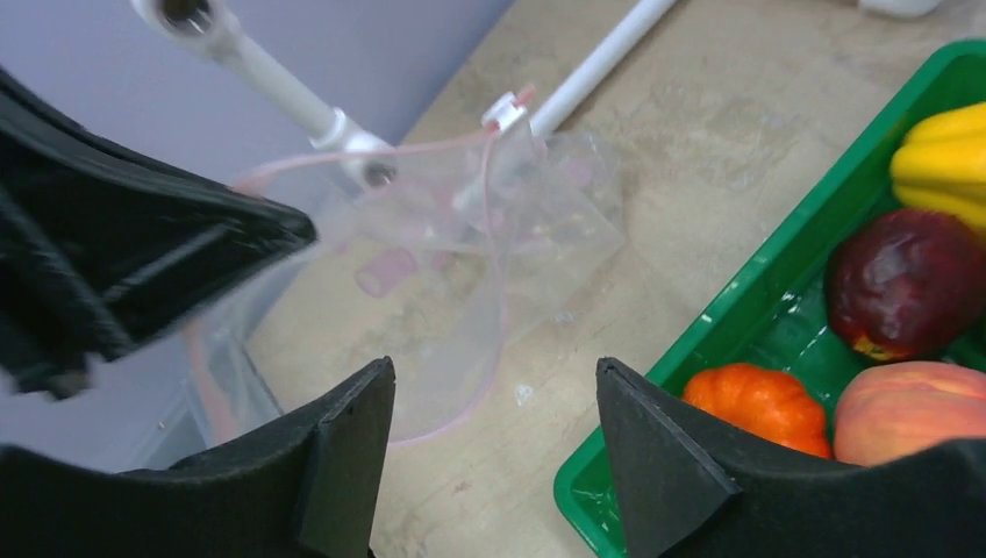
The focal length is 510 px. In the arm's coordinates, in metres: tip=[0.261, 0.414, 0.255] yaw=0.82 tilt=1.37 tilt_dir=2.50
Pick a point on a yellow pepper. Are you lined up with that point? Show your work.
Yellow pepper: at (940, 157)
Going straight down, the gripper lands at: (666, 487)
Gap right in the image ≈ 0.191 m
Gap up in the image ≈ 0.153 m
Image right, in the arm's axes = (cos(yaw), sin(yaw)) = (cos(0.82), sin(0.82)) = (0.682, 0.731)
Image up, in the arm's axes = (-sin(yaw), cos(yaw)) = (-0.731, 0.682)
Move = gap right × image right + gap up × image up = 0.191 × (0.682, 0.731) + 0.153 × (-0.731, 0.682) = (0.018, 0.244) m
Target = tip + move = (0.261, 0.414) + (0.018, 0.244) = (0.279, 0.658) m
Length of the move = √(0.018² + 0.244²) = 0.245 m
Lined up (within 0.02 m)? 0.245 ≥ 0.02, so no
